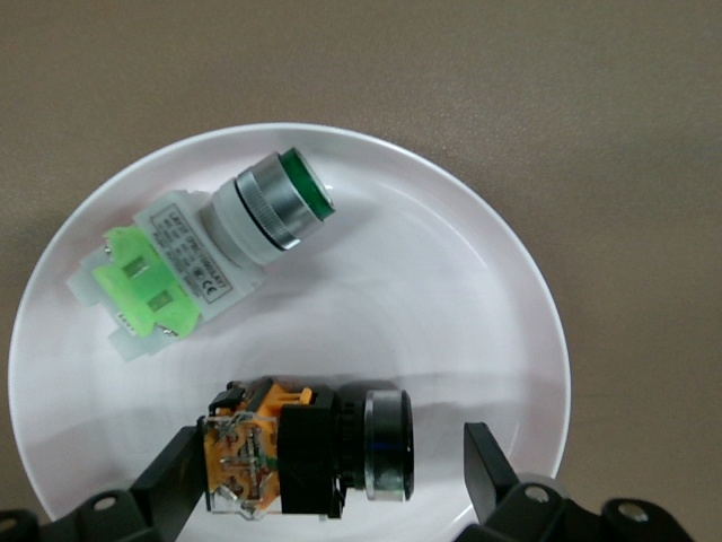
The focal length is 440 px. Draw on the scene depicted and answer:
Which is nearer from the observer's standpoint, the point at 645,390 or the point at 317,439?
the point at 317,439

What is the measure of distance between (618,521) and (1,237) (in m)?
0.202

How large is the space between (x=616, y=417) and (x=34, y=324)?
20.9 cm

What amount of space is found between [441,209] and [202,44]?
0.095m

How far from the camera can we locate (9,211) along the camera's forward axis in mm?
150

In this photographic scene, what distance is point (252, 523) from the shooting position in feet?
0.557

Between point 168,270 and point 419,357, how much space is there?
0.089 metres

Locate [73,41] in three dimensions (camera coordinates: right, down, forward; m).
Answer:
(-0.094, -0.075, 0.141)

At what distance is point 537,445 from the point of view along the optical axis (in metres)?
0.152

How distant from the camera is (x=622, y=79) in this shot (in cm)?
14.5

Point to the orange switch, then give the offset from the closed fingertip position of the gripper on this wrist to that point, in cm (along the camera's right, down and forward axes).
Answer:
(306, 451), offset (-0.7, -0.5, -2.9)

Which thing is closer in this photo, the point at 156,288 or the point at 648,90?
the point at 156,288

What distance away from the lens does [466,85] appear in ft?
0.474

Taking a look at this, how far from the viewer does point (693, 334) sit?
0.161 m

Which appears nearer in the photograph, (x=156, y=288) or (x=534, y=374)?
(x=156, y=288)

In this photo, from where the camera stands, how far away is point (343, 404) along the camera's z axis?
0.534 ft

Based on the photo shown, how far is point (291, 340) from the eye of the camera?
0.519 ft

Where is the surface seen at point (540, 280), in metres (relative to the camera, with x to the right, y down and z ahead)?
(0.056, 0.002, 0.137)
